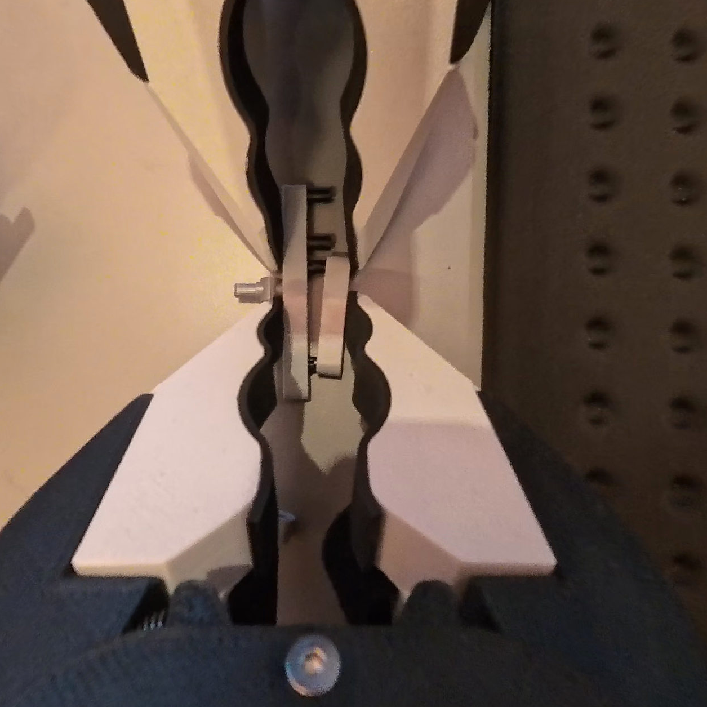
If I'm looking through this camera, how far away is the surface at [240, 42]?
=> 10.8 centimetres.
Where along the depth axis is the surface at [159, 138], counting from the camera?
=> 15.3 centimetres.
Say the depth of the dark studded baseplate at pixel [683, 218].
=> 13.9 centimetres.
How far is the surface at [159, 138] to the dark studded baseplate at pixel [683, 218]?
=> 16.8 centimetres.
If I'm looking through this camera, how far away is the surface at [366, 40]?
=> 9.4 centimetres.
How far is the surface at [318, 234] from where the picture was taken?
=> 15.3 centimetres.
